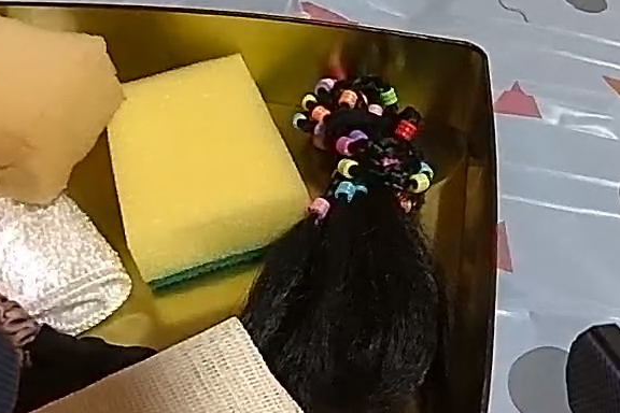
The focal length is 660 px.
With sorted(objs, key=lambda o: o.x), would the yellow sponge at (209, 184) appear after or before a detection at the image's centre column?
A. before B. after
A
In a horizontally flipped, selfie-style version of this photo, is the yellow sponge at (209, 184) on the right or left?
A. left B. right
B
